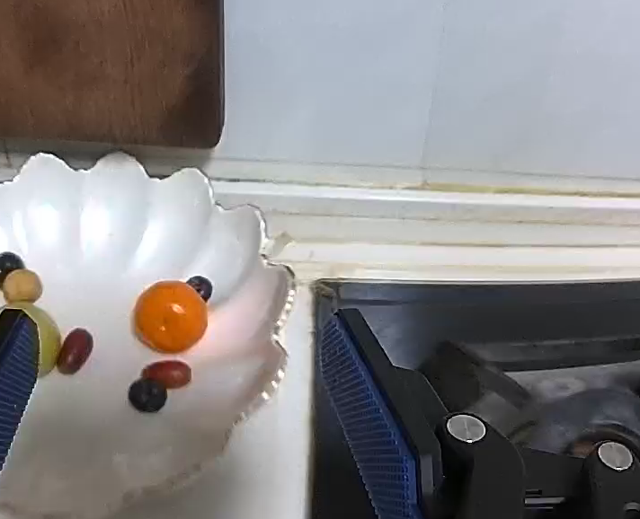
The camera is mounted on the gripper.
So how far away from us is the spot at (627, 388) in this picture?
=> Somewhere near 29.7 cm.
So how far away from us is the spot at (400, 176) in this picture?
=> Somewhere near 42.8 cm.
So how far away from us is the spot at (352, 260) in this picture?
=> Somewhere near 43.0 cm.
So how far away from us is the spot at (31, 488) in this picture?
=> Somewhere near 24.8 cm.
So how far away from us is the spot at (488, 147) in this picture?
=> Somewhere near 41.4 cm.
